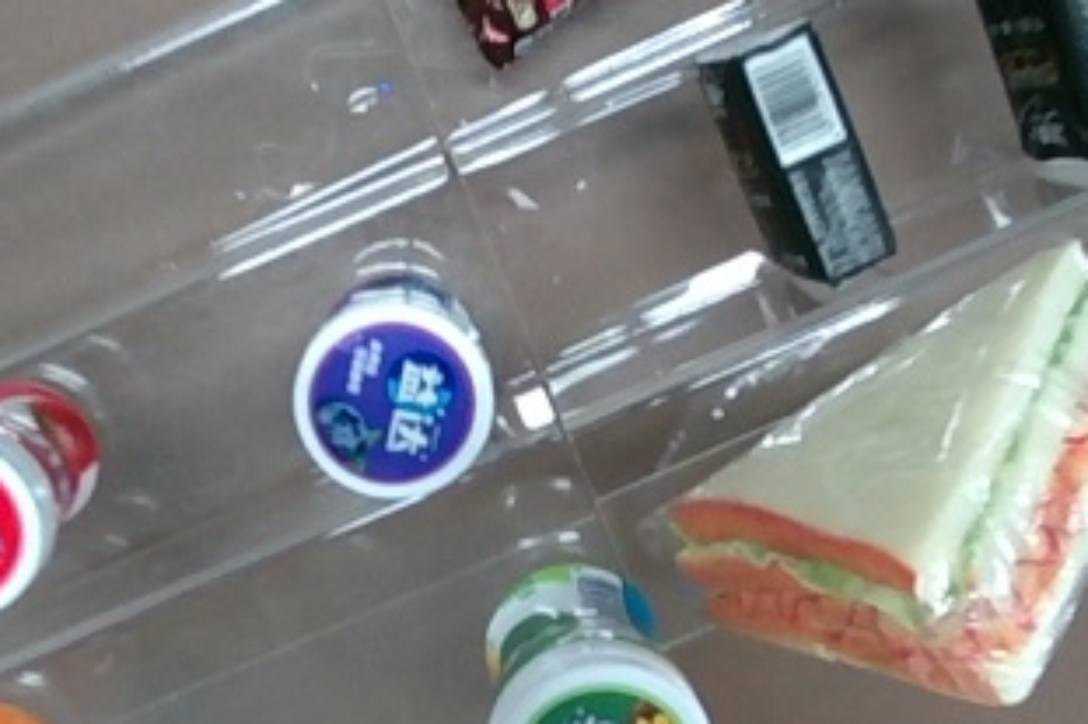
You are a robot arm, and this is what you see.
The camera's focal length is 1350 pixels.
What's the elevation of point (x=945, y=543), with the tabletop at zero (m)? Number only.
0.248

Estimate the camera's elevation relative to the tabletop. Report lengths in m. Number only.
0.529

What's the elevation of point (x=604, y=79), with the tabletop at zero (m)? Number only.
0.000

